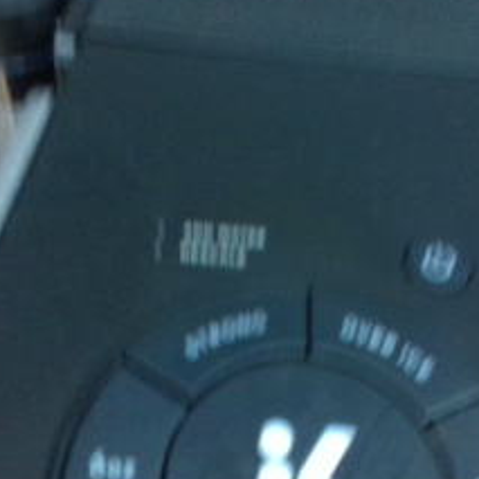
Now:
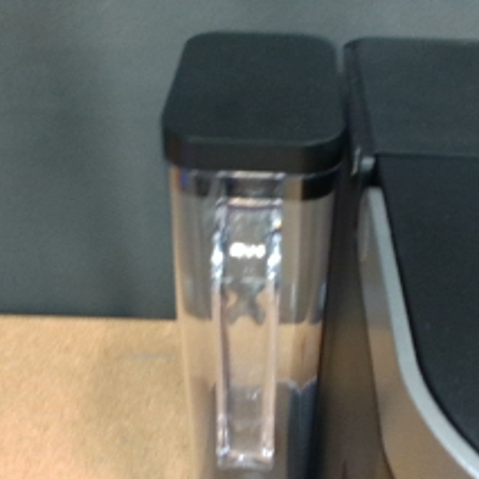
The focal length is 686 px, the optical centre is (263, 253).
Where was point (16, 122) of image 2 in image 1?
out of view
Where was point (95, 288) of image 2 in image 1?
out of view
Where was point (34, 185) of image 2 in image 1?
out of view
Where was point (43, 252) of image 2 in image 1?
out of view
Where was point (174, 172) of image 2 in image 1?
out of view
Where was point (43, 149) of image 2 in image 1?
out of view
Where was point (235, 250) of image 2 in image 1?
out of view
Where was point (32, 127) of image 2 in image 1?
out of view
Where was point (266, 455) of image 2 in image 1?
hidden
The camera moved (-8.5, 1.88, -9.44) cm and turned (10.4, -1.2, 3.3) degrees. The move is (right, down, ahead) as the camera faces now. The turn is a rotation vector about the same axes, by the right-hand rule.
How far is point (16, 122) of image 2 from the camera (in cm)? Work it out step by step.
Same point in image 1: out of view, so can't triangulate
Depth by eye ≈ 53.9 cm
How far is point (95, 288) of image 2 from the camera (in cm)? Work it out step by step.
Same point in image 1: out of view, so can't triangulate
Depth by eye ≈ 62.9 cm
